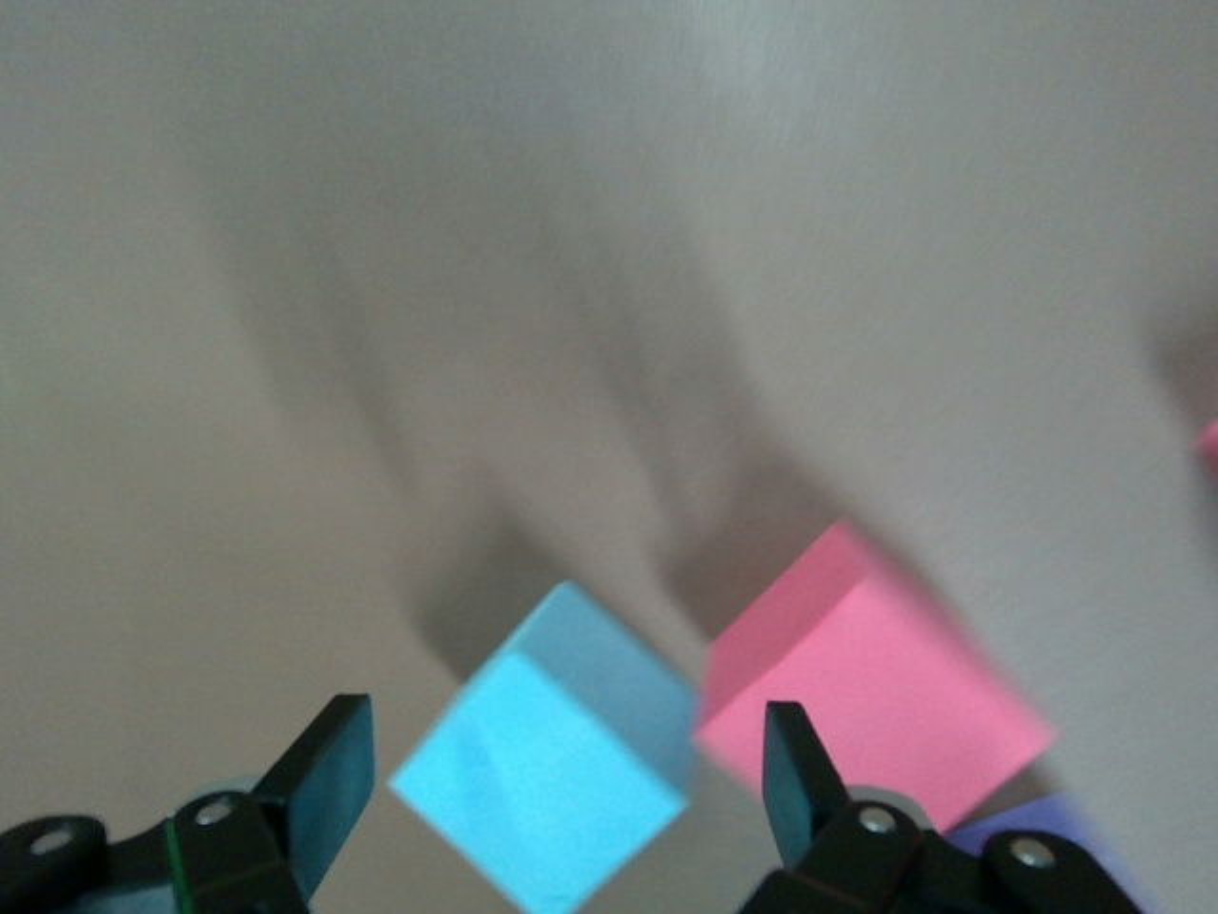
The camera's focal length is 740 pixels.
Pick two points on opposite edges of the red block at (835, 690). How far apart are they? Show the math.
Real span: about 7.9 cm
Endpoints: (750, 605), (962, 817)
Span in pixels = sqrt((962 - 750)^2 + (817 - 605)^2) = 300 px
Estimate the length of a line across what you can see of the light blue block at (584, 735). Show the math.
Real span: about 8.1 cm
Endpoints: (470, 859), (656, 658)
Span in pixels = sqrt((656 - 470)^2 + (859 - 658)^2) = 274 px
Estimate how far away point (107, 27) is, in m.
0.244
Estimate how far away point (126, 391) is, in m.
0.266
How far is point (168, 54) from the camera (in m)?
0.242
